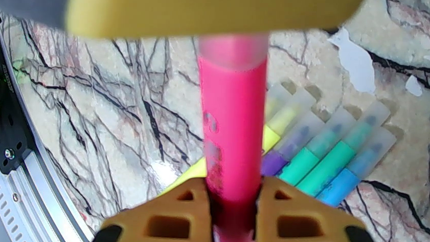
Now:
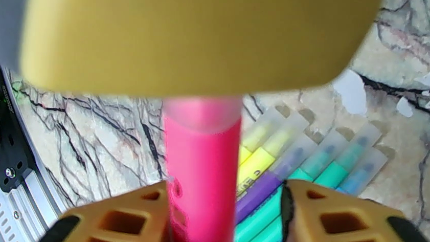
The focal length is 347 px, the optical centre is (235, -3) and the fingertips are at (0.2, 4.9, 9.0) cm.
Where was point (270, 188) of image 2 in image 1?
[275, 168]
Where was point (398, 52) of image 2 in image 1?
[407, 29]
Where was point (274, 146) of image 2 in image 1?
[280, 124]
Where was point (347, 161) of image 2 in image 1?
[355, 141]
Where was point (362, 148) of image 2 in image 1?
[370, 127]
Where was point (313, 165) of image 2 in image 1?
[319, 144]
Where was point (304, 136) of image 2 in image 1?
[311, 114]
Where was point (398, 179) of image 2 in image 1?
[406, 161]
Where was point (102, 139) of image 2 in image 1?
[102, 117]
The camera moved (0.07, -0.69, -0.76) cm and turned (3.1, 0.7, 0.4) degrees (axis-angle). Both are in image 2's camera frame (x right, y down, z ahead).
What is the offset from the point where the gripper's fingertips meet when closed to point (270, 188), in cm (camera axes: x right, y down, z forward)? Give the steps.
In image 1: (275, 168)
Lens distortion: small
Corrected for the turn = (275, 168) rotated by (-3.1, -0.7, -0.4) degrees = (273, 191)
Parallax in x = 273 - 270 = 3 px, too small to triangulate
Estimated depth ≈ 20.5 cm
Right of the camera ≈ 2.4 cm
Down from the camera ≈ 12.8 cm
From the fingertips = (right, down, depth) - fingertips = (2.4, 12.8, 20.5) - (0.2, 4.9, 9.0) = (2.2, 7.9, 11.5) cm
Between the fingers? no
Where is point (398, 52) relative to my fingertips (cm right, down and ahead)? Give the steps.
In image 1: (407, 29)
Lens distortion: small
Corrected for the turn = (407, 29) rotated by (-3.1, -0.7, -0.4) degrees = (403, 47)
Parallax in x = 403 - 398 = 5 px, too small to triangulate
Estimated depth ≈ 23.5 cm
Right of the camera ≈ 12.2 cm
Down from the camera ≈ 4.1 cm
From the fingertips = (right, down, depth) - fingertips = (12.2, 4.1, 23.5) - (0.2, 4.9, 9.0) = (12.0, -0.8, 14.5) cm
Between the fingers? no
